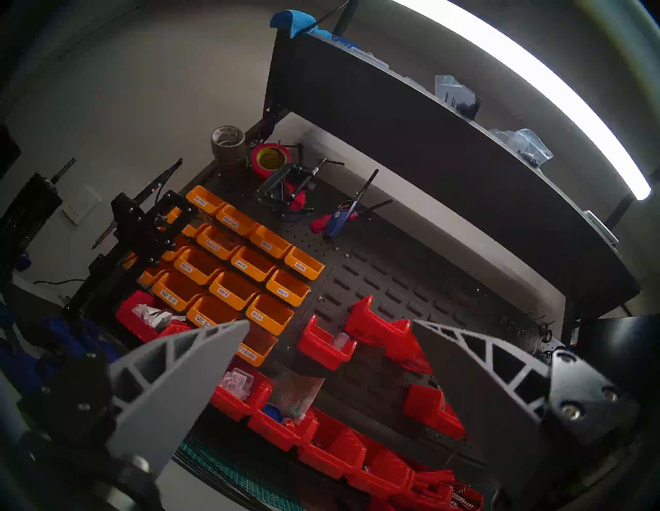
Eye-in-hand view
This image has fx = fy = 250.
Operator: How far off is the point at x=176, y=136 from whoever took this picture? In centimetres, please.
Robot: That's 89.7 centimetres.
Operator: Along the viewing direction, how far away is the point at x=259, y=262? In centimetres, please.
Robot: It's 64.3 centimetres away.
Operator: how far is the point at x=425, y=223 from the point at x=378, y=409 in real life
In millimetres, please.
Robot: Roughly 685 millimetres.
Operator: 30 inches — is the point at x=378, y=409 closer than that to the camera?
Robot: Yep
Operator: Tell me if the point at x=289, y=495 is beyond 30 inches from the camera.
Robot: Nope
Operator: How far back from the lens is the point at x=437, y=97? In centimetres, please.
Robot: Looks like 60.0 centimetres.
